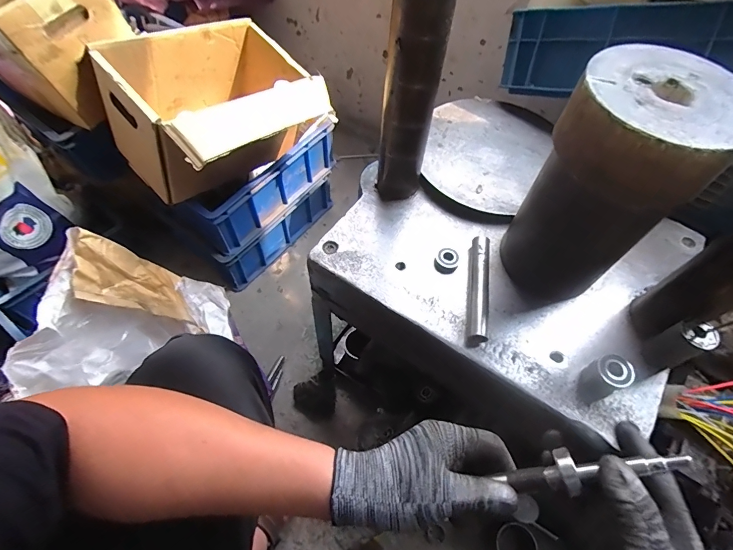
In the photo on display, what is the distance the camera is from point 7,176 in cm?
74.6

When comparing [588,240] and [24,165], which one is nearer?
[588,240]

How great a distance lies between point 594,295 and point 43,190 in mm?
1013

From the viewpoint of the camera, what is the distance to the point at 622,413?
0.446 metres

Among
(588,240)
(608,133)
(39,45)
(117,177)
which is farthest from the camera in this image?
(117,177)

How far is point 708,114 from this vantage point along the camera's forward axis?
323 millimetres

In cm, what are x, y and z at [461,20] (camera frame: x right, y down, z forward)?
(23.4, -63.0, 96.8)

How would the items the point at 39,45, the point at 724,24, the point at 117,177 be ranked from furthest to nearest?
the point at 117,177 > the point at 39,45 > the point at 724,24

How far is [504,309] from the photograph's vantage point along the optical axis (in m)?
0.508

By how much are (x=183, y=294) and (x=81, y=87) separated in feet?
1.380

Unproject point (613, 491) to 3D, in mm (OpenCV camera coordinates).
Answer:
(165, 145, 262)

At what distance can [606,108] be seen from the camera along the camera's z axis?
12.84 inches

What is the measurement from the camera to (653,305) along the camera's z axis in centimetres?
47.0

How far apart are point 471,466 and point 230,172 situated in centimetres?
70.2

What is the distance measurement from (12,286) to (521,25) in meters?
1.125

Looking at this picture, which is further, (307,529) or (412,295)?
(307,529)

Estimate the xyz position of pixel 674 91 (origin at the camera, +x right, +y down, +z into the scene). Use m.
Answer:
(0.281, -0.168, 0.356)

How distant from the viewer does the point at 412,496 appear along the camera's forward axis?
0.966 ft

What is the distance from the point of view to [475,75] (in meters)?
1.009

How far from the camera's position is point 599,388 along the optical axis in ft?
1.461

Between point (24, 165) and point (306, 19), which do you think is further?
point (306, 19)

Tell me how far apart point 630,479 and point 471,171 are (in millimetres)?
457

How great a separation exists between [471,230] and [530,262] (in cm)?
11.1
